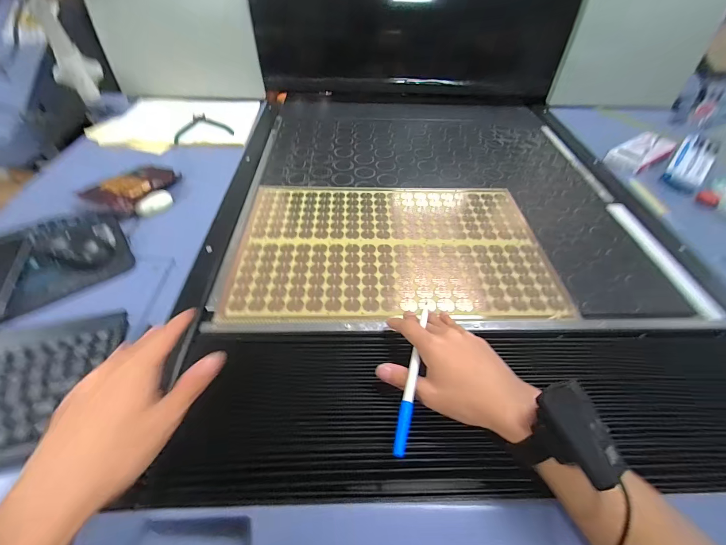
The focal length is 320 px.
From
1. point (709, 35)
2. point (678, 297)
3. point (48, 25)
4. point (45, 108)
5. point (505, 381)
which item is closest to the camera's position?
point (505, 381)

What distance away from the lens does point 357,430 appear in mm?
348

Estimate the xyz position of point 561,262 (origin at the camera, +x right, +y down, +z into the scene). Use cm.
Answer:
(30.2, -1.4, 49.1)

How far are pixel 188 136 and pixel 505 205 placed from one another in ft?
2.24

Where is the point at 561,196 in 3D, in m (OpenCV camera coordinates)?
(0.375, -0.143, 0.612)

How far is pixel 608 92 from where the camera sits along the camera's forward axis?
1.09m

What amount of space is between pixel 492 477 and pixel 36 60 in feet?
5.45

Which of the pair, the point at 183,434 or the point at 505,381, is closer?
the point at 505,381

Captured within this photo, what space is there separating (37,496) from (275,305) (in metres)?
0.27

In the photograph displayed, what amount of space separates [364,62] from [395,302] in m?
1.91

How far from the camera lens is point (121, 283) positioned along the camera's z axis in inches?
17.94

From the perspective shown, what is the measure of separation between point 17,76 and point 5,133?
0.19 m

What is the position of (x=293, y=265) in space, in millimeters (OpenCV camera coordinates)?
(-104, -11, 484)

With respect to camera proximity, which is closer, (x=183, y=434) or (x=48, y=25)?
(x=183, y=434)

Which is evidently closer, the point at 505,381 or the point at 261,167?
the point at 505,381

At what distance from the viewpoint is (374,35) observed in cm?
178.7

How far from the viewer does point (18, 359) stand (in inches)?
13.52

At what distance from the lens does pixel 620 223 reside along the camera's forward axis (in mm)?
567

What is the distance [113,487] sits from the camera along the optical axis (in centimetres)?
21.2

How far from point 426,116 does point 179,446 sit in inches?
33.92

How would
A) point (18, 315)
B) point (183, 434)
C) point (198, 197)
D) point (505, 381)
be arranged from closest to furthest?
1. point (505, 381)
2. point (183, 434)
3. point (18, 315)
4. point (198, 197)

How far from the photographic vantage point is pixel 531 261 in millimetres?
496

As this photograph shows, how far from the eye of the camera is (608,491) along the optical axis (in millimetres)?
236
